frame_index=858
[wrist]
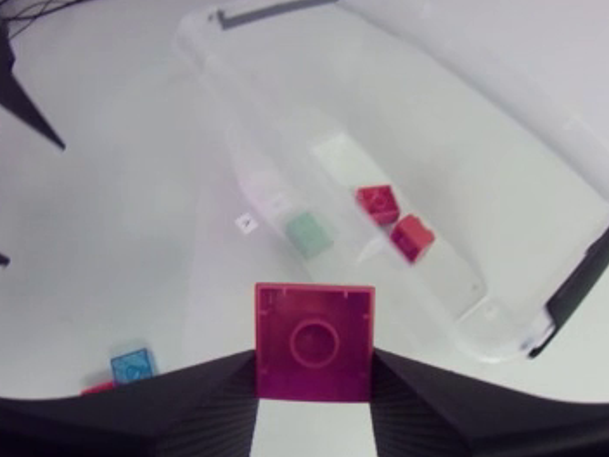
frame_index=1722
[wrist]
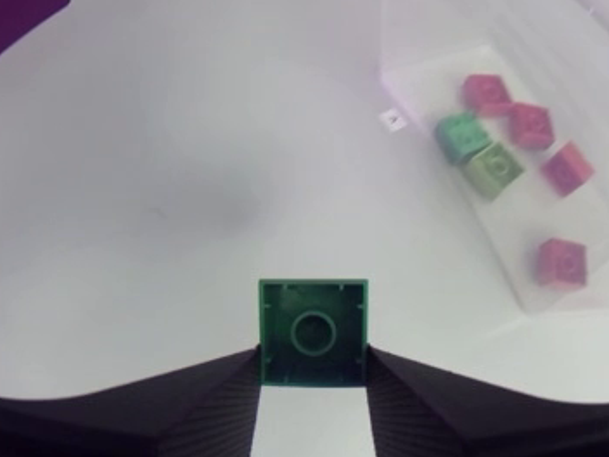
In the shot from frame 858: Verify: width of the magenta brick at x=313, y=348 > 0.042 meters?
No.
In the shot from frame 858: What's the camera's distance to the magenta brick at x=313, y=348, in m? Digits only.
0.101
